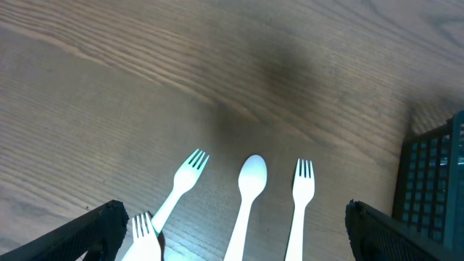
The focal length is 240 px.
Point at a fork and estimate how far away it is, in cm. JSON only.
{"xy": [189, 171], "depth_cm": 27.8}
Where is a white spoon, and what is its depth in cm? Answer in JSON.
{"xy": [254, 172], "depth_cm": 28.4}
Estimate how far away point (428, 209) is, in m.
0.234
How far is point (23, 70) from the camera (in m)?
0.309
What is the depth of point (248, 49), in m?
0.333
